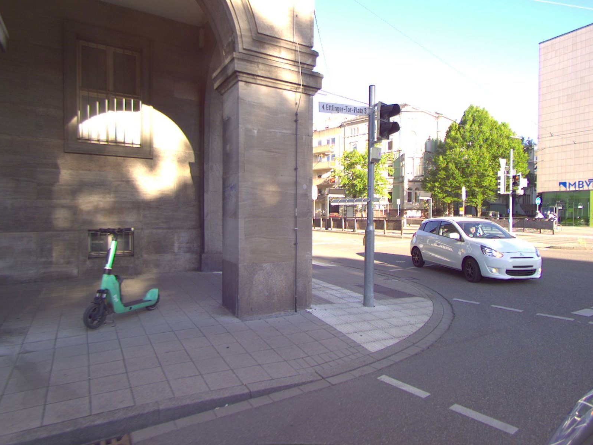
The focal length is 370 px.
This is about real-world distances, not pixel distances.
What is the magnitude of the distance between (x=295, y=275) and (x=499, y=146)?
1874 inches

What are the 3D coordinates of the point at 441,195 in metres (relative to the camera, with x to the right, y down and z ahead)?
(19.17, -3.36, 48.40)

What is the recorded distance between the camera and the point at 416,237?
11.3 meters

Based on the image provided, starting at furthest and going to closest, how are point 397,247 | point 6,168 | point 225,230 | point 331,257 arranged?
point 397,247, point 331,257, point 6,168, point 225,230

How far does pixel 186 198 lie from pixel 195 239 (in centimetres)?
88

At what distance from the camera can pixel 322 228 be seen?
2886 centimetres

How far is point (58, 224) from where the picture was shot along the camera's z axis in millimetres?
6842

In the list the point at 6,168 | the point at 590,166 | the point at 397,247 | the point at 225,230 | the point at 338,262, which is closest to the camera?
the point at 225,230

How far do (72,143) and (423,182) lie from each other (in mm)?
49231

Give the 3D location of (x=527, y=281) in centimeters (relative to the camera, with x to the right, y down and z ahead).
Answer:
(525, 129, 837)

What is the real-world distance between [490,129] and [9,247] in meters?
50.6

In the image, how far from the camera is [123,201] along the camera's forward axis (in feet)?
24.2

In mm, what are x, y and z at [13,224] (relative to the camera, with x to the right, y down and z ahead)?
(-5019, 41, 6503)

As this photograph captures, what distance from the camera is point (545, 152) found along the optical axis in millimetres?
46676

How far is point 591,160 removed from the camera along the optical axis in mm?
42538

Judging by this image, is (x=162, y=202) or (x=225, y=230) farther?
(x=162, y=202)

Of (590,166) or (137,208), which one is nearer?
(137,208)

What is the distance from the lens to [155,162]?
768 centimetres

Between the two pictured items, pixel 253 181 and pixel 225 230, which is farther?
pixel 225 230

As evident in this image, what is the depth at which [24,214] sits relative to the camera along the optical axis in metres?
6.58

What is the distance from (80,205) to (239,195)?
3.91 metres

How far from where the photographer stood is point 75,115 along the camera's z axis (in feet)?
22.7

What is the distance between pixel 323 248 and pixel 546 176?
43.7 m
